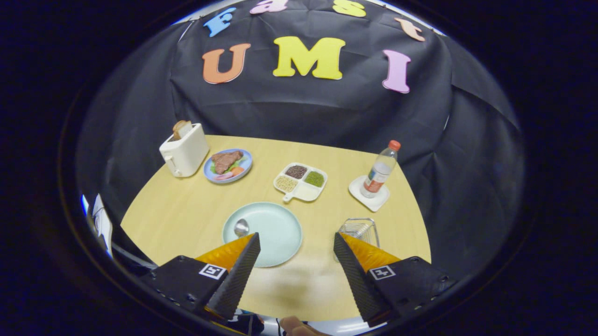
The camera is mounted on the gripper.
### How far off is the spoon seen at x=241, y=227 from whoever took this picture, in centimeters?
34.1

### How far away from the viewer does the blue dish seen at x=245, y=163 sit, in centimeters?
54.3

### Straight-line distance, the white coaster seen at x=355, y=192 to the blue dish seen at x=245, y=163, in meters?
0.414

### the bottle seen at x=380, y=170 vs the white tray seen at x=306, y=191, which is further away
white tray

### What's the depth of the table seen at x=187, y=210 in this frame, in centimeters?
35.3

